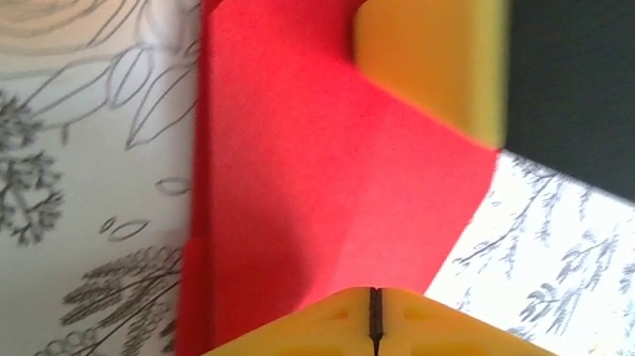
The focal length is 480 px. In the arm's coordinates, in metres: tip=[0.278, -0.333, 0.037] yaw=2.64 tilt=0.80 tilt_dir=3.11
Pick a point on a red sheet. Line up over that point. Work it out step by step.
Red sheet: pixel (331, 188)
Going straight down, the gripper lands at: (315, 279)
Error right in the image ≈ 0.005 m
Error up in the image ≈ 0.021 m
Image right, in the arm's axes = (cos(yaw), sin(yaw)) = (cos(2.64), sin(2.64)) = (-0.877, 0.481)
Image up, in the arm's axes = (-sin(yaw), cos(yaw)) = (-0.481, -0.877)
Move = error right * image right + error up * image up = 0.005 * (-0.877, 0.481) + 0.021 * (-0.481, -0.877) = (-0.014, -0.016) m
New position = tip + move = (0.278, -0.333) + (-0.014, -0.016) = (0.264, -0.349) m
Distance to move = sqrt((-0.014)^2 + (-0.016)^2) = 0.021 m
Lined up already (within 0.02 m)? 0.021 >= 0.02, so no
